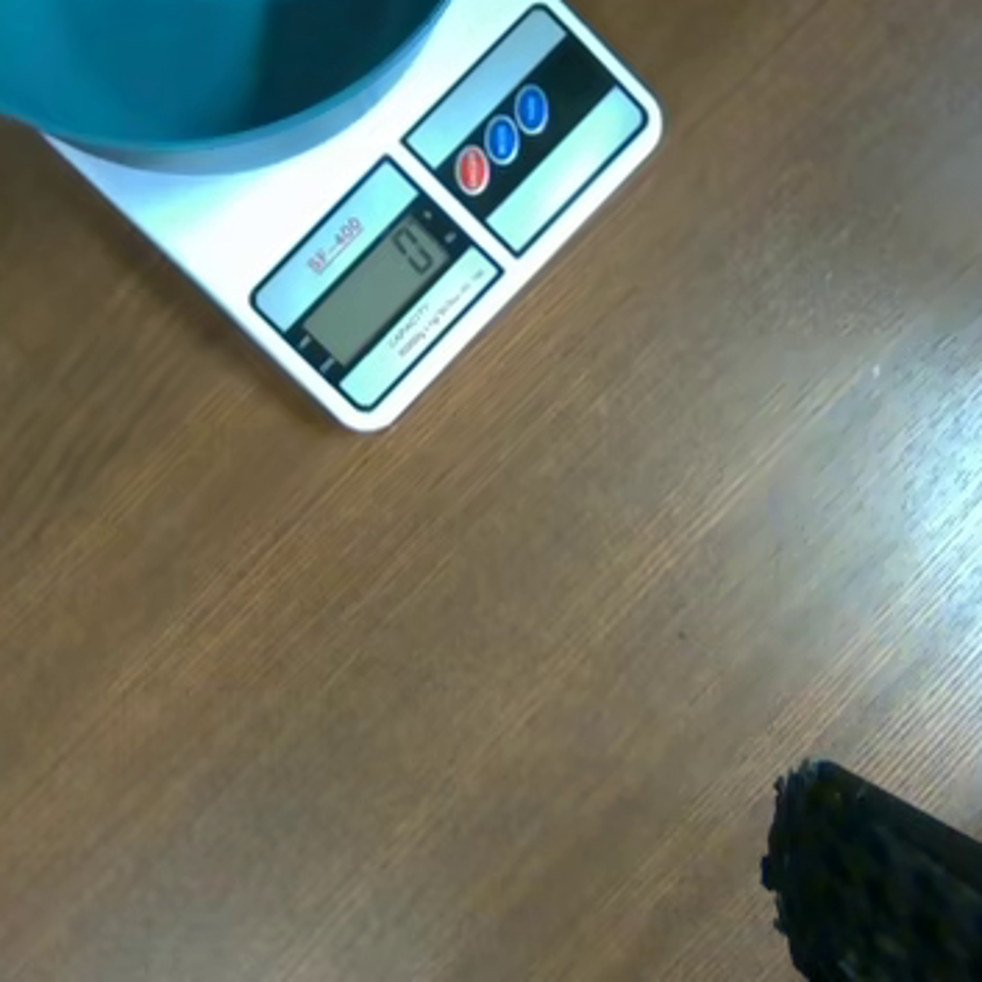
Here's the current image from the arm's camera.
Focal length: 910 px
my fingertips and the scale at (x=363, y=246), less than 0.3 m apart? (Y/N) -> Y
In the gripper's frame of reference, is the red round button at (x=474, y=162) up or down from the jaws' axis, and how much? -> up 0.036 m
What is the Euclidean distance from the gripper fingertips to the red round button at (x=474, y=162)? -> 0.252 m
